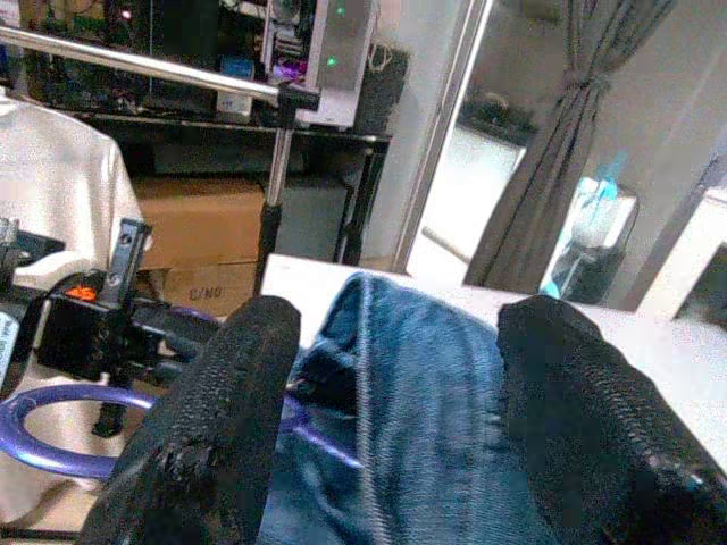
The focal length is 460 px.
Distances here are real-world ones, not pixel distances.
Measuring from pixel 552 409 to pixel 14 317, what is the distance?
0.23m

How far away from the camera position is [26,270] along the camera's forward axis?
0.741 ft

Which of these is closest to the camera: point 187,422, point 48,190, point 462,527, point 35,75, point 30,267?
point 187,422

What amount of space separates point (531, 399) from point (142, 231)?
0.21 metres

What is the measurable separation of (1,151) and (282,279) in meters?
0.48

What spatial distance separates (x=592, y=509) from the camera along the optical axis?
6.4 centimetres

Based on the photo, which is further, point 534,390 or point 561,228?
point 561,228

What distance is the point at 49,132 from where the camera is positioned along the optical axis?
2.333 feet

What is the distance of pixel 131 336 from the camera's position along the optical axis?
0.798 ft

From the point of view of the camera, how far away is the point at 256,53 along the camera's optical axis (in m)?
1.36

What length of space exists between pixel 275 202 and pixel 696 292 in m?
0.82

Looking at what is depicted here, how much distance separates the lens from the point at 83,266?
0.25m

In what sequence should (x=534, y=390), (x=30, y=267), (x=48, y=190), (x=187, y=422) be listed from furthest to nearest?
1. (x=48, y=190)
2. (x=30, y=267)
3. (x=534, y=390)
4. (x=187, y=422)

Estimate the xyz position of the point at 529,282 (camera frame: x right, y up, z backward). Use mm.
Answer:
(481, -40, -1322)

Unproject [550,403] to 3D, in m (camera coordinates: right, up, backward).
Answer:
(0.031, -0.023, -0.076)

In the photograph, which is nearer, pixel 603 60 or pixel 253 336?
pixel 253 336

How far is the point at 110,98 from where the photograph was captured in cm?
112.3

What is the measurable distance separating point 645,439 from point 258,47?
59.20 inches

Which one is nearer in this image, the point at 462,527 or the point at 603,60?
the point at 462,527

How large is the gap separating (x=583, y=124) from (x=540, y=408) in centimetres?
133.6

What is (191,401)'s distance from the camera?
0.205ft

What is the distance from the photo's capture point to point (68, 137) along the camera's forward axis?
2.400 ft

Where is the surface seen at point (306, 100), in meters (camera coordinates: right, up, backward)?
(-0.087, 0.257, -0.701)
